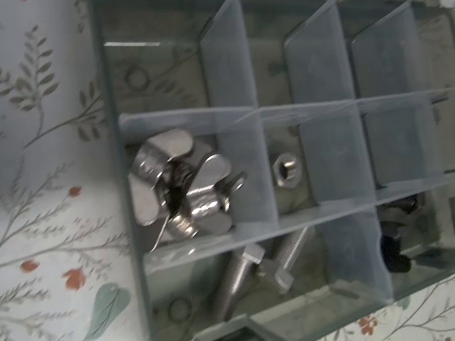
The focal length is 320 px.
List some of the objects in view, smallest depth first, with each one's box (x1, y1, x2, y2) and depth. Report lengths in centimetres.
- silver metal bolt: [213, 244, 265, 321], 20.4 cm
- silver metal bolt: [257, 226, 314, 295], 20.7 cm
- silver metal nut: [257, 258, 295, 295], 20.9 cm
- silver metal nut: [272, 152, 303, 189], 24.4 cm

